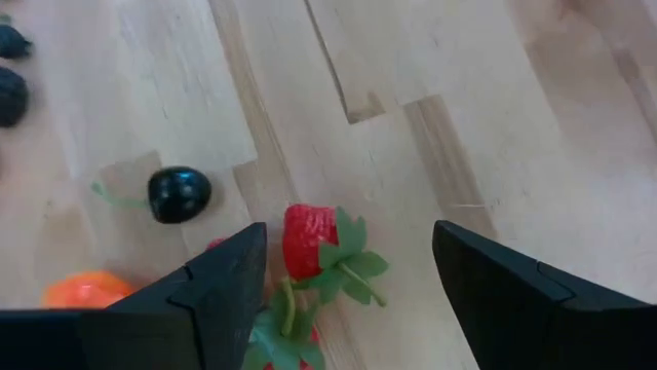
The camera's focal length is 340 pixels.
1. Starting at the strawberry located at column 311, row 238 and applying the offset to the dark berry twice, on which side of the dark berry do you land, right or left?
left
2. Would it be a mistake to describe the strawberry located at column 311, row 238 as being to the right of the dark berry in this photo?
no
